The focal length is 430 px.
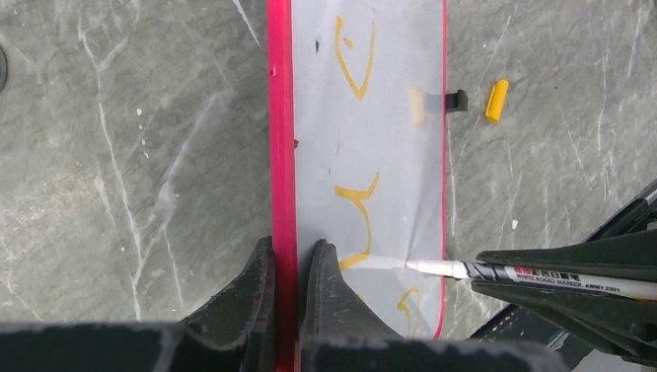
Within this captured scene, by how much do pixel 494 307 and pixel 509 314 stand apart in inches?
0.93

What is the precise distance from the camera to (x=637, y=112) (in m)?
0.523

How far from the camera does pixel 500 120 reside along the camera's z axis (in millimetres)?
429

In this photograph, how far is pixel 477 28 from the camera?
41.4cm

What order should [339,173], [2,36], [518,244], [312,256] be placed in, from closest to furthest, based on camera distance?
[312,256]
[339,173]
[2,36]
[518,244]

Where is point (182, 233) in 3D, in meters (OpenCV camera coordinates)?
(-0.106, 0.034, 0.305)

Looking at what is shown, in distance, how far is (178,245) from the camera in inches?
11.98

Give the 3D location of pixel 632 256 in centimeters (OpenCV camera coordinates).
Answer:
(12.9, 3.0, 18.1)

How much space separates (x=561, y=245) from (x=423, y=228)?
27.9cm

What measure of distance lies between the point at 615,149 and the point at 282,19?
518mm

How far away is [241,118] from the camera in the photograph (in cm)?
32.0

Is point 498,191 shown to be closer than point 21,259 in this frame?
No

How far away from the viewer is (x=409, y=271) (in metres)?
0.250

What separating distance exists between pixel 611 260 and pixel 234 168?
240 mm

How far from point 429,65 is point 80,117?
0.244 m

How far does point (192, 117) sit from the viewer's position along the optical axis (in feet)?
1.002

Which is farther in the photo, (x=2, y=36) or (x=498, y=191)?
(x=498, y=191)

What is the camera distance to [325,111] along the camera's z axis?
0.155 meters

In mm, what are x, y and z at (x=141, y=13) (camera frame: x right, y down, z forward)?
(-127, -118, 289)

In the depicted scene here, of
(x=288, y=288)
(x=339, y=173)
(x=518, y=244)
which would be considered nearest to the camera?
(x=288, y=288)

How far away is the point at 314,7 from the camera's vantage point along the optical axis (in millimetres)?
148

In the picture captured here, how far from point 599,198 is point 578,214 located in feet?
0.128

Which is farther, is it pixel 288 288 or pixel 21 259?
pixel 21 259
